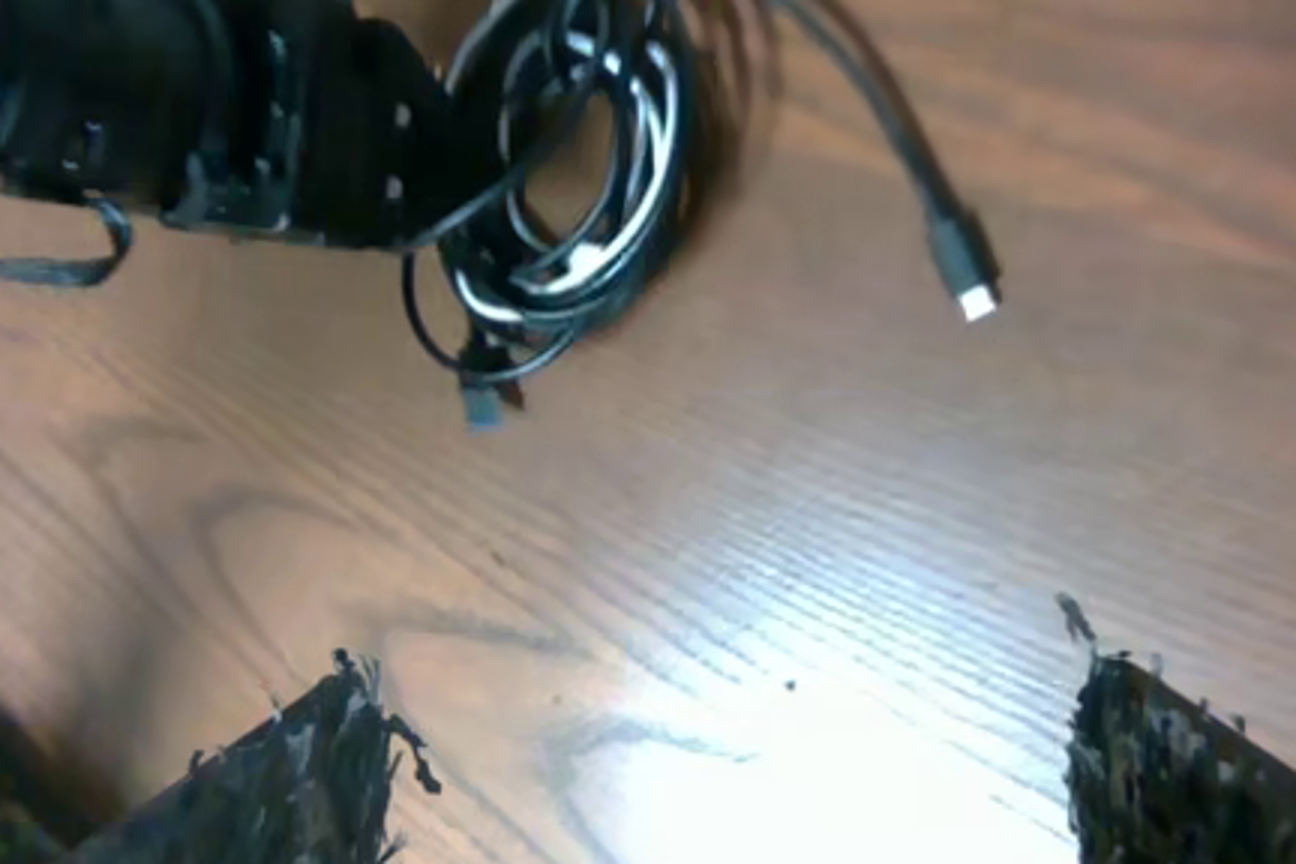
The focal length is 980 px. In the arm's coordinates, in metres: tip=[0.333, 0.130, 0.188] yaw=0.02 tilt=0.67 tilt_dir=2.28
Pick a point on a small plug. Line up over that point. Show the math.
Small plug: pixel (961, 247)
Going straight down, the gripper lands at: (1029, 576)
Error right in the picture ~ -0.016 m
Error up in the picture ~ 0.092 m
Picture right, in the arm's axes = (cos(yaw), sin(yaw)) = (cos(0.02), sin(0.02)) = (1.000, 0.020)
Picture up, in the arm's axes = (-sin(yaw), cos(yaw)) = (-0.020, 1.000)
Move = error right * picture right + error up * picture up = -0.016 * (1.000, 0.020) + 0.092 * (-0.020, 1.000) = (-0.018, 0.092) m
Target = tip + move = (0.333, 0.130) + (-0.018, 0.092) = (0.315, 0.222) m
Length of the move = sqrt((-0.018)**2 + 0.092**2) = 0.094 m
Lined up before the move (within 0.02 m)? 0.094 >= 0.02, so no
